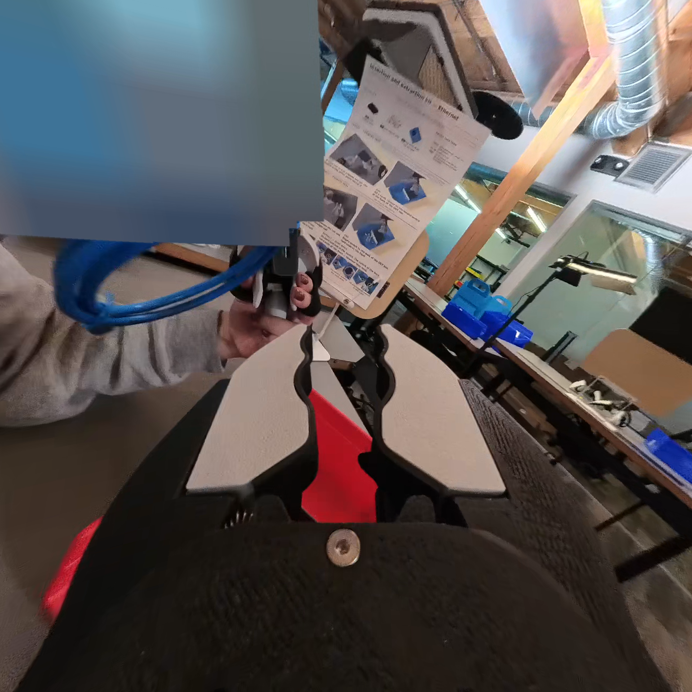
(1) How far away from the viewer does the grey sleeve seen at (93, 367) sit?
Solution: 30.1 centimeters or so.
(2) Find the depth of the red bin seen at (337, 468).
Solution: Depth: 45.0 centimeters.
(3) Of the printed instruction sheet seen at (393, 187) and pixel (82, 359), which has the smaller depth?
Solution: Pixel (82, 359) is closer.
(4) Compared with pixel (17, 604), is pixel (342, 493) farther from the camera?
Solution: yes
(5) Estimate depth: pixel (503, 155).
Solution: Approximately 400.3 centimeters.
